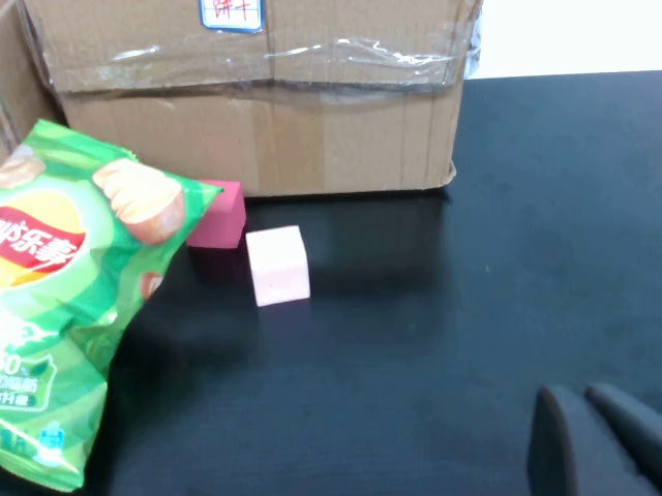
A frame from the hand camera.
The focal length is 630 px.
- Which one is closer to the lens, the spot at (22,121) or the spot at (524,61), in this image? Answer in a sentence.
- The nearer one is the spot at (22,121).
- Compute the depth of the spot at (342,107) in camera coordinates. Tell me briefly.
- Maybe 458 mm.
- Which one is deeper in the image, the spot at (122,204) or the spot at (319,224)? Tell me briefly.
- The spot at (319,224), I'd say.
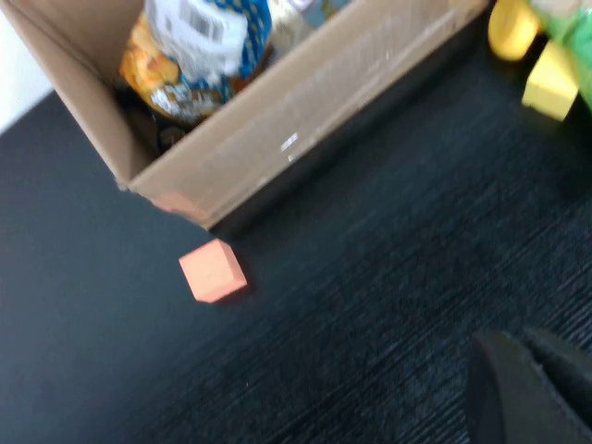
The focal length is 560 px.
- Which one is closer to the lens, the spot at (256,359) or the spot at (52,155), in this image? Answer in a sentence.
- The nearer one is the spot at (256,359).
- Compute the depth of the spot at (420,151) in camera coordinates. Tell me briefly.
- Maybe 459 mm.
